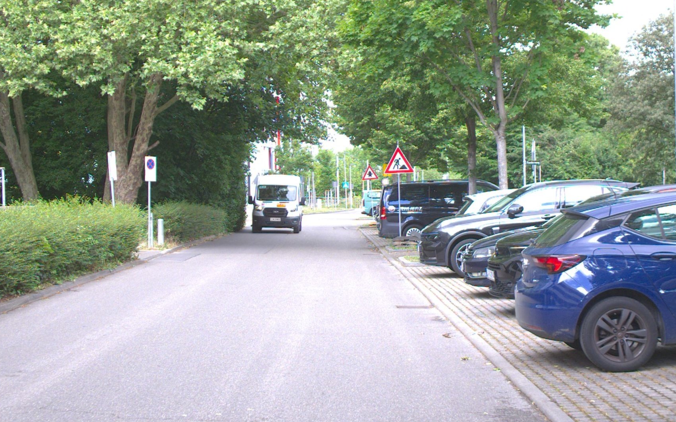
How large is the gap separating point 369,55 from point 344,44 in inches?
49.6

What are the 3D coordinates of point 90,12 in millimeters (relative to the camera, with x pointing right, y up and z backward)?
(-6741, 5388, -36960)

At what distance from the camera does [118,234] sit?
1004 inches

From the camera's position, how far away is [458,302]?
19566 mm

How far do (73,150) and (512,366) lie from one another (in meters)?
37.7

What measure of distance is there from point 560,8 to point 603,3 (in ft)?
5.77

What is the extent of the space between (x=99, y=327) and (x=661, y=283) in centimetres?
734

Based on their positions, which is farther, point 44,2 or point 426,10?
point 44,2

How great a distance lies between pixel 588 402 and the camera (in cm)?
994

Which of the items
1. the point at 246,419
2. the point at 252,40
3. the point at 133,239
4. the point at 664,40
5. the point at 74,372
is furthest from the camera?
the point at 664,40

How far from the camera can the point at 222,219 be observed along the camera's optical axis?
4861 cm

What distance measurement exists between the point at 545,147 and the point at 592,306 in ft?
207

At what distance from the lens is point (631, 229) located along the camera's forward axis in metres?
11.3

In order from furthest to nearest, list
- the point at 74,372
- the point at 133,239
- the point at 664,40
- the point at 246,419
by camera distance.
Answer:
the point at 664,40, the point at 133,239, the point at 74,372, the point at 246,419

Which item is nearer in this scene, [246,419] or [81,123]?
[246,419]

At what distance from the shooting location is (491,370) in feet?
39.6

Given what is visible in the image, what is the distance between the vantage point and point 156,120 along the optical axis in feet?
141

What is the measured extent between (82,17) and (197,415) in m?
28.6

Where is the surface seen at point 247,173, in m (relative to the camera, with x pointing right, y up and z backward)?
(-3.76, 1.57, -56.58)

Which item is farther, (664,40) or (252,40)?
(664,40)

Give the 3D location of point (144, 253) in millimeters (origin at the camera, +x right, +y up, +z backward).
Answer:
(-4293, -926, -30126)

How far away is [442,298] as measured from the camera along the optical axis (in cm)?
2026

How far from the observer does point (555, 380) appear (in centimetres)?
1116
